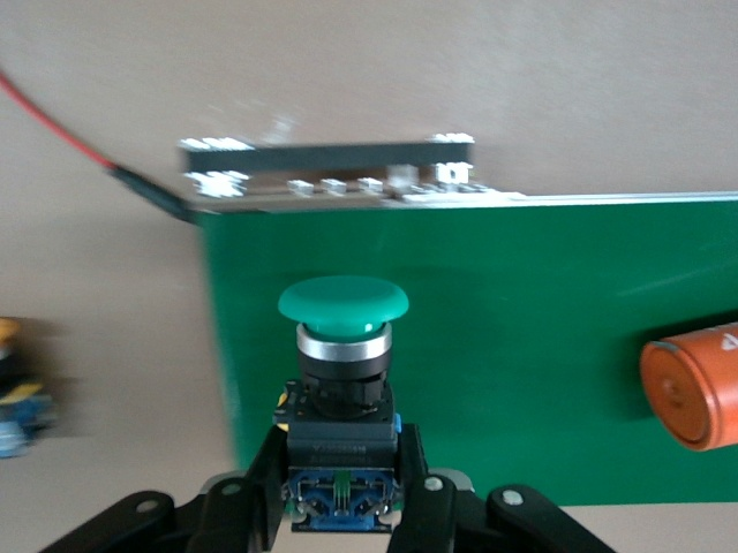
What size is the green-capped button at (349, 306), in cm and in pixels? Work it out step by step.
Actual size ≈ 3.9 cm
Opposite edges: (278, 306), (408, 306)
Apparent size = 408 - 278 = 130 px
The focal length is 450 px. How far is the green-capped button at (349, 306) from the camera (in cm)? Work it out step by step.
Distance = focal length * actual size / apparent size = 450 * 3.9 / 130 = 13.5 cm
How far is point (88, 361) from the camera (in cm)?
27.2
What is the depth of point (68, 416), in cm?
28.3
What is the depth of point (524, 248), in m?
0.18
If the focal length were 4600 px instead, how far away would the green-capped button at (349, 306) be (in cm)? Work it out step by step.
Distance = focal length * actual size / apparent size = 4600 * 3.9 / 130 = 138.0 cm
